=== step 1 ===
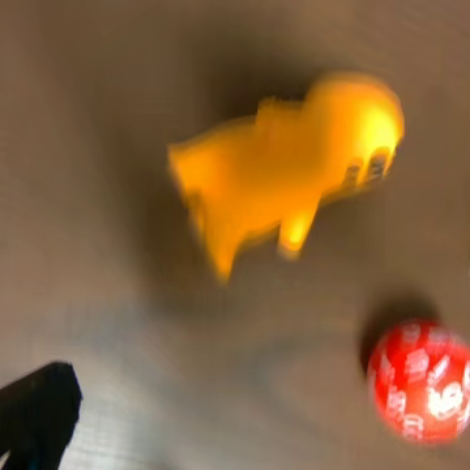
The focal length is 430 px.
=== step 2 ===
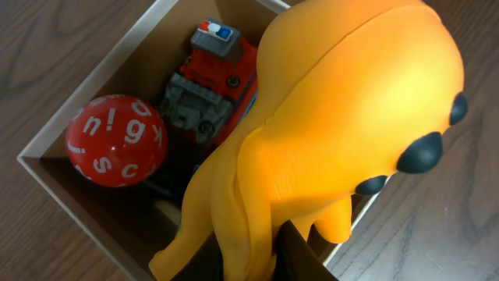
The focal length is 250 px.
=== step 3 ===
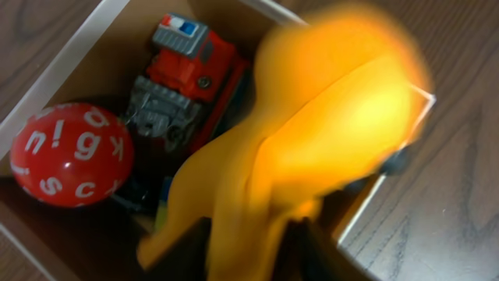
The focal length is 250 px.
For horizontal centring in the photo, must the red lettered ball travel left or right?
right
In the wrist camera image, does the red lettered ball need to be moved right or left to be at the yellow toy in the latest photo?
right
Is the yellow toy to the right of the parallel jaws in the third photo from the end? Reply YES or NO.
YES
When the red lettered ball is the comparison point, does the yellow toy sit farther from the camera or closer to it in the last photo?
closer
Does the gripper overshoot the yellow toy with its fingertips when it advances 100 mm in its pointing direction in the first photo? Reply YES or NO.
NO
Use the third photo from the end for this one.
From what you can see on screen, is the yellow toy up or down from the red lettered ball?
up
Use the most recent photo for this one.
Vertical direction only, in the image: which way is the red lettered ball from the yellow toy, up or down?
down
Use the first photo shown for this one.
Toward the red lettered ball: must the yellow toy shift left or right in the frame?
right
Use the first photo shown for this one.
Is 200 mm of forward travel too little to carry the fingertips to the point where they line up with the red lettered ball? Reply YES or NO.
NO
